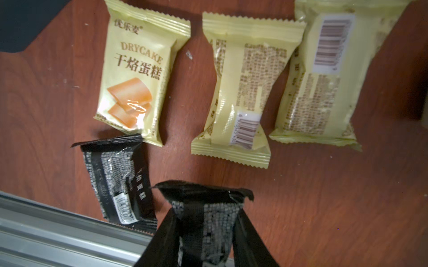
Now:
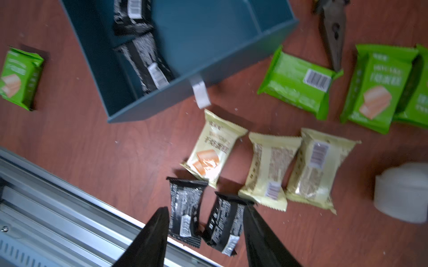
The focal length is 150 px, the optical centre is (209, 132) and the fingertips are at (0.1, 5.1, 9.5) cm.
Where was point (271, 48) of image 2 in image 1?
out of view
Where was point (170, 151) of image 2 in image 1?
[80, 100]
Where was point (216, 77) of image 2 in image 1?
out of view
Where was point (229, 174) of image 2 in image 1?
[178, 119]
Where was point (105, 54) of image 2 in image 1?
out of view
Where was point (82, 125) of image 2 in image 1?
out of view
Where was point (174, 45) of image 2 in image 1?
out of view
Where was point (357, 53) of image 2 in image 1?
out of view
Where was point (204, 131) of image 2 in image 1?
[110, 43]
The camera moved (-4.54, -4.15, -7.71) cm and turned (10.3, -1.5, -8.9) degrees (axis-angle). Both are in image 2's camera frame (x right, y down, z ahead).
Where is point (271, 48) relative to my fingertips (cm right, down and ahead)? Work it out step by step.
In image 1: out of view, so can't triangulate
Estimated depth: about 15.4 cm
Right of the camera: about 6.4 cm
Down from the camera: about -8.0 cm
From the fingertips = (right, down, depth) - fingertips = (6.4, -8.0, 15.4) - (0.1, 5.1, 9.5) = (6.3, -13.1, 5.9) cm
Would closing now pinch that exact spot? no
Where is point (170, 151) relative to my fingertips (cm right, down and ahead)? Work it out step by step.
In image 1: (80, 100)
Lens distortion: small
Without the rotation = (80, 100) rotated by (-10.3, 1.5, 8.9) degrees = (95, 110)
Disparity in x = 95 - 170 = -75 px
Pixels from centre = 95 - 209 = -114 px
Depth = (focal length * move right - pixels from centre * move ahead) / disparity = (150 * (-4.54) - (-114) * (-7.71)) / (-75) = (-681 - 878.94) / (-75) = -1559.94 / (-75) = 20.8 cm
Right of the camera = (x - centre x) * depth / focal length = (170 - 209) * 20.8 / 150 = -5.4 cm
Down from the camera = (y - centre y) * depth / focal length = (151 - 132) * 20.8 / 150 = 2.6 cm
From the fingertips = (right, down, depth) - fingertips = (-5.4, 2.6, 20.8) - (0.1, 5.1, 9.5) = (-5.5, -2.5, 11.3) cm
Would closing now pinch that exact spot? no
